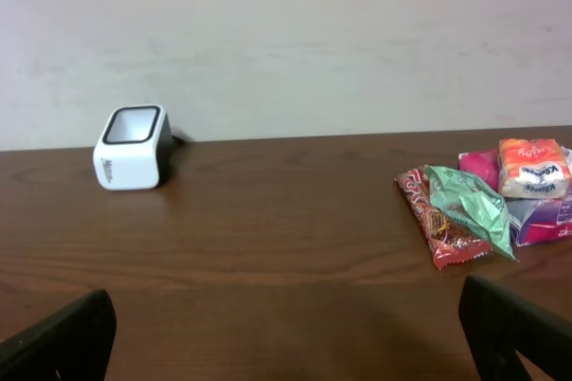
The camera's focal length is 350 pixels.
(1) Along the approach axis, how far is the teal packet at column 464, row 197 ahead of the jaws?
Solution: Still 24.2 cm.
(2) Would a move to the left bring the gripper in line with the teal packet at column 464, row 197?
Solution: no
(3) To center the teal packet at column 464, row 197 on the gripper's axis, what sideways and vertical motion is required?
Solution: Move 18.7 cm to the right and 8.0 cm down.
